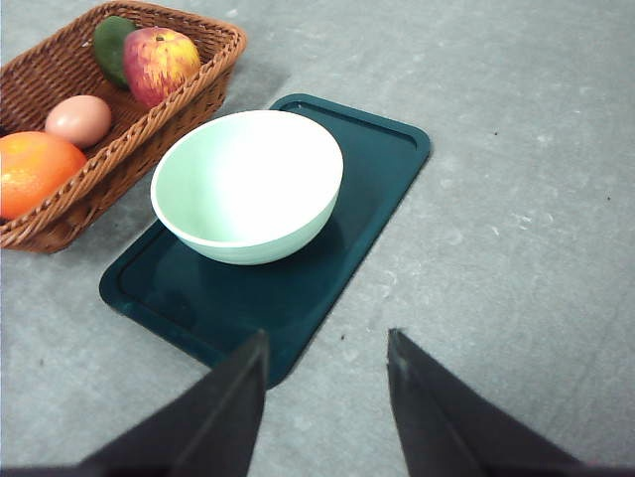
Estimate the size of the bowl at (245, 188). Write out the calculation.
Physical span ≈ 12.9 cm
Edge pixels: (151, 187), (338, 187)
Span in pixels = 338 − 151 = 187 px
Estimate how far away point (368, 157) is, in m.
0.397
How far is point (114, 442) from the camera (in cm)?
7.3
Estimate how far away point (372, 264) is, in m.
0.334
